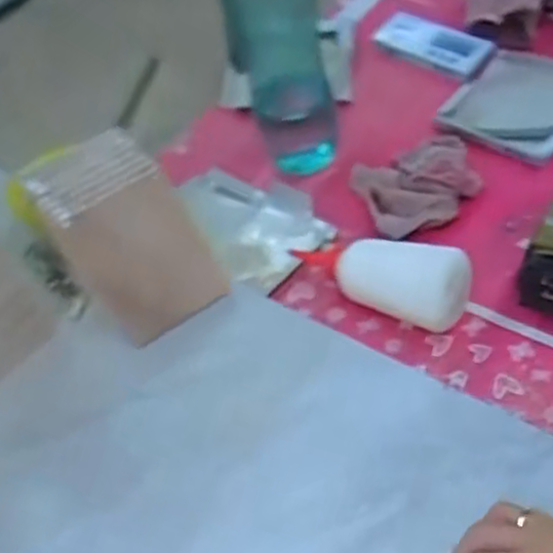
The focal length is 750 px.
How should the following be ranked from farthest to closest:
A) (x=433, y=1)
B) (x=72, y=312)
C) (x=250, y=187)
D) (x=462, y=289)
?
(x=433, y=1)
(x=250, y=187)
(x=72, y=312)
(x=462, y=289)

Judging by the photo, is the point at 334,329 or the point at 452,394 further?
the point at 334,329

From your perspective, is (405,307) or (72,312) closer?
(405,307)

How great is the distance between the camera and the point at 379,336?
60.0cm

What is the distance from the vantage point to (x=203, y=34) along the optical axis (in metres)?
1.108

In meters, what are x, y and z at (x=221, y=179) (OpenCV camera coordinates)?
(-0.049, -0.089, 0.755)

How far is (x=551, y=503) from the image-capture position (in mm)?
469

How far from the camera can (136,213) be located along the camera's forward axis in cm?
58.9

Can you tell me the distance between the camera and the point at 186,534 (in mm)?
500

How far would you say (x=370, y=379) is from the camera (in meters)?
0.550

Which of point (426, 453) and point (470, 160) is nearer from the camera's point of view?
point (426, 453)

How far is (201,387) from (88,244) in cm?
13.1

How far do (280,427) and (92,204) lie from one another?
0.216 meters

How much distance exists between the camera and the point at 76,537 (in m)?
0.513

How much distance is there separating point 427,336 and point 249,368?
142 millimetres

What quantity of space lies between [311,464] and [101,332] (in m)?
0.214

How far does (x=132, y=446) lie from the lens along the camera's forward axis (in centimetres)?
55.7

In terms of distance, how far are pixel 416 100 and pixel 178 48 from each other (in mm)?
421

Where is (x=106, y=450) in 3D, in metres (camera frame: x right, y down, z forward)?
(-0.122, 0.130, 0.558)

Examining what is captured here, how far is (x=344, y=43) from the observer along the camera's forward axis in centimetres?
87.5

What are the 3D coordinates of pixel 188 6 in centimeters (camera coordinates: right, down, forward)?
(-10.8, -34.9, 108.7)

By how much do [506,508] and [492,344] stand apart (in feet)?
0.550

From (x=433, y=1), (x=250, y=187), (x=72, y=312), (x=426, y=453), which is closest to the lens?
(x=426, y=453)
